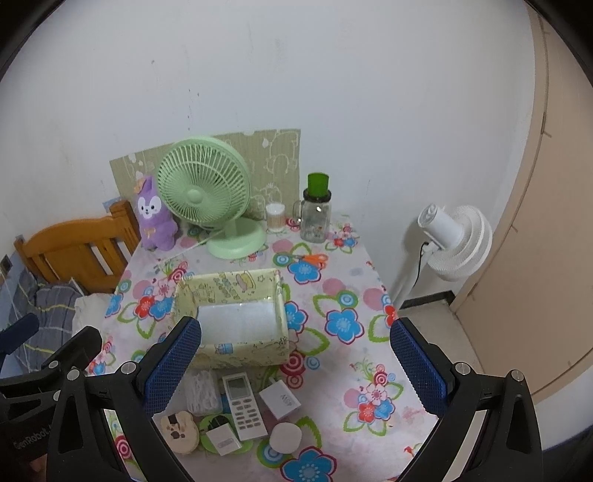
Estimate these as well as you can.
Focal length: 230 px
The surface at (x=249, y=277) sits 0.43 metres from the camera.
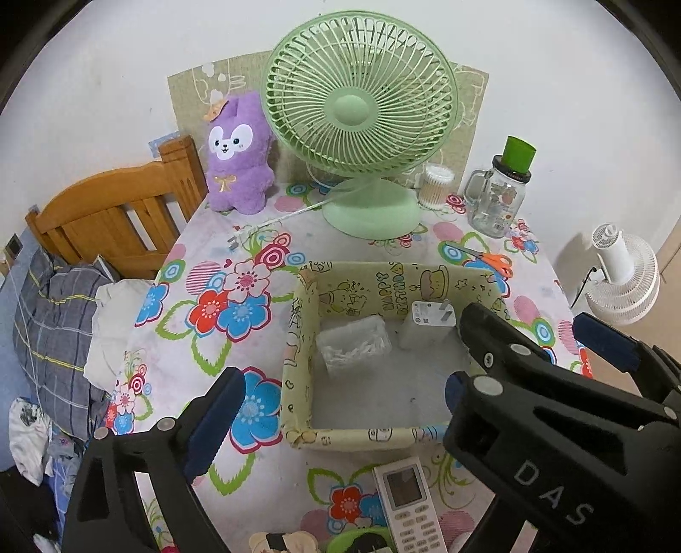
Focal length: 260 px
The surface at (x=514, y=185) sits 0.33 metres from the camera.
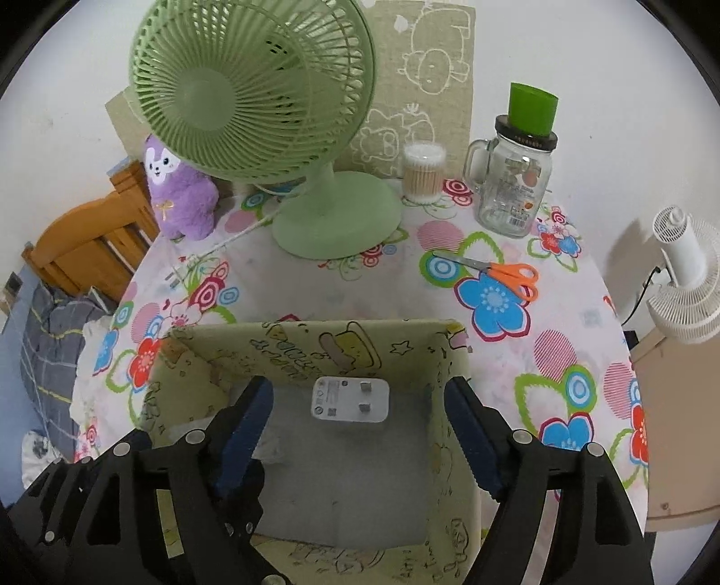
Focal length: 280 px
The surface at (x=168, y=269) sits 0.35 metres from the camera.
